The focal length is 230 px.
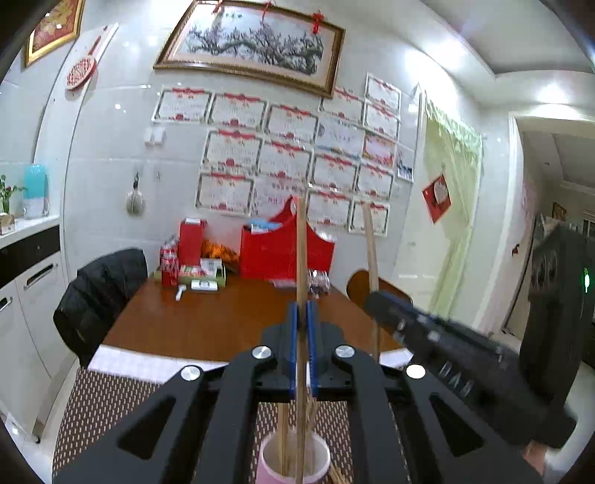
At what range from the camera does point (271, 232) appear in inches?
36.17

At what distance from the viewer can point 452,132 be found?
1.367m

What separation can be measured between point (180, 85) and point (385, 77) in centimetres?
119.7

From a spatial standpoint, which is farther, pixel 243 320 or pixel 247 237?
pixel 247 237

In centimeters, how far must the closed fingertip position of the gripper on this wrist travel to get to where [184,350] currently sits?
44.3

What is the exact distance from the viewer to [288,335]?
3.66 inches

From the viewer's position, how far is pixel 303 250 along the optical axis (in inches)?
5.40

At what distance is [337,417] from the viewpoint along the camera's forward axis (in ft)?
1.114

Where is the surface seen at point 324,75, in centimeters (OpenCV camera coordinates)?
(13.5, -94.3, 96.9)

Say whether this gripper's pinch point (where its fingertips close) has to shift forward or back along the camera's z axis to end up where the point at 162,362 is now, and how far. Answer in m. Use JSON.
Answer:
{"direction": "forward", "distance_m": 0.245}

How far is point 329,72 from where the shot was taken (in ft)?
3.184

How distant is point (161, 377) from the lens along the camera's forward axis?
0.335 meters

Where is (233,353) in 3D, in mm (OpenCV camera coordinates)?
(-152, 237, 474)

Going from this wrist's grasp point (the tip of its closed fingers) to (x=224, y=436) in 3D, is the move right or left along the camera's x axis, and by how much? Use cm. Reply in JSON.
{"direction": "left", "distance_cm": 1.9}

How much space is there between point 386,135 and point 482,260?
4.847ft

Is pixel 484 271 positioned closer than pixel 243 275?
No

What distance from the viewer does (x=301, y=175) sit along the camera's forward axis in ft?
3.598

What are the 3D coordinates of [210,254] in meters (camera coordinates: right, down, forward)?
(-0.384, 0.016, 0.942)

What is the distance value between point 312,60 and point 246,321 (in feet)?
4.202

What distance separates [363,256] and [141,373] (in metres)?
1.246

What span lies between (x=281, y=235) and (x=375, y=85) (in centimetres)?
109.5

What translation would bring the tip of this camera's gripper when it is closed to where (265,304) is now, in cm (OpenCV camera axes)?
(-11.6, 14.9, 62.5)

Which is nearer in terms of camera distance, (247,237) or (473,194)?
(247,237)

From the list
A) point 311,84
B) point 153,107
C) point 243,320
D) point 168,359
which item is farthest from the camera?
point 311,84

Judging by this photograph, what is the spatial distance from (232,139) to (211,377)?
3.541 feet

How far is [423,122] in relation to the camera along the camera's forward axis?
1.251m

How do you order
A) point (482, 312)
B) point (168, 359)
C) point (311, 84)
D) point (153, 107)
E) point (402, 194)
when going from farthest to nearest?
1. point (482, 312)
2. point (402, 194)
3. point (311, 84)
4. point (153, 107)
5. point (168, 359)
